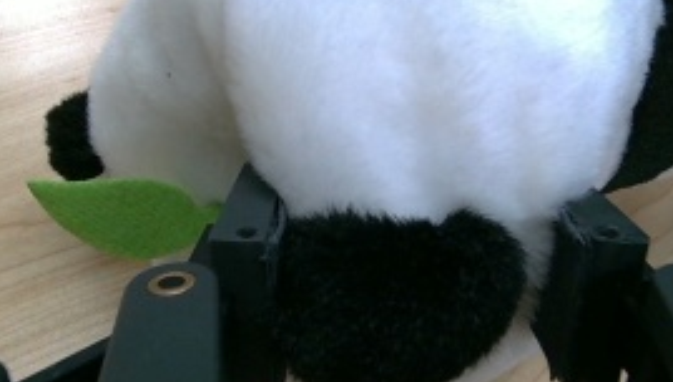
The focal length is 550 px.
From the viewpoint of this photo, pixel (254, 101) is 3.3in away.
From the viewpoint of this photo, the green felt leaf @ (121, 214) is 5.0in away.
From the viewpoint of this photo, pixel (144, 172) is 4.9in away.
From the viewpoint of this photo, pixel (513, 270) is 3.2in away.
